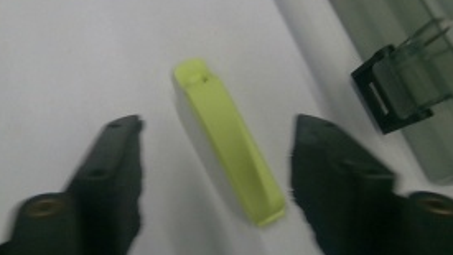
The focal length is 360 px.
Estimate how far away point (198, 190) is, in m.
0.13
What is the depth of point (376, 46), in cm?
13.6
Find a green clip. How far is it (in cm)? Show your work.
Position in the image: (233, 143)
Edges: (189, 59), (272, 220)
Span in the image = √((272 − 189)² + (220 − 59)²) = 181 px
Real span ≈ 6.7 cm
Depth = focal length × real span / span in the image = 360 × 6.7 / 181 = 13.3 cm
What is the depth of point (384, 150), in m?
0.14
